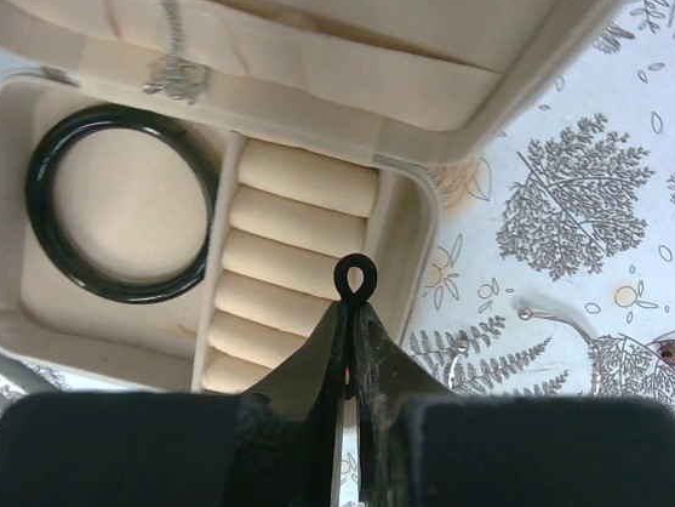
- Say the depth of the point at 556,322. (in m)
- About 0.193 m
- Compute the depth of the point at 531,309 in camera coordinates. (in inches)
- About 7.5 in
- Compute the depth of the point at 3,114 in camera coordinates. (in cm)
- About 16.2 cm
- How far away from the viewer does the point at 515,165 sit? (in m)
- About 0.177 m
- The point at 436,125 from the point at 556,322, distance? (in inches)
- About 4.0 in
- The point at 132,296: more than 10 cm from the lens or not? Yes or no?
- Yes
